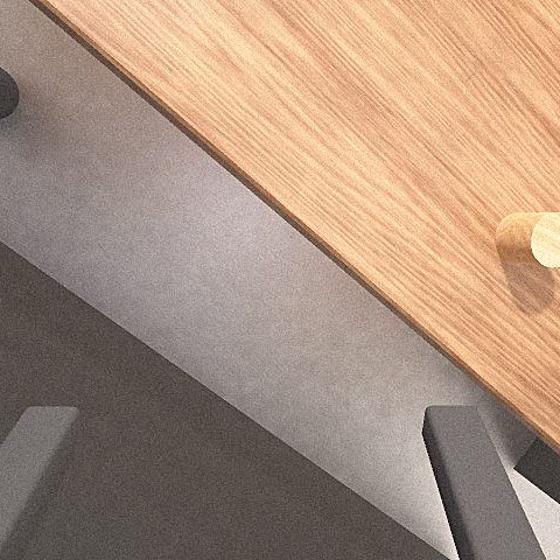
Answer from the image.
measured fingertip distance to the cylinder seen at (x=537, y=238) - 19.6 cm
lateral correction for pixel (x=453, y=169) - right
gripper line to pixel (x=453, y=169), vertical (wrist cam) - up: 1.2 cm
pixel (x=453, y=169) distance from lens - 27.8 cm
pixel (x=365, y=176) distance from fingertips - 17.4 cm
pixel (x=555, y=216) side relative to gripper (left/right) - right
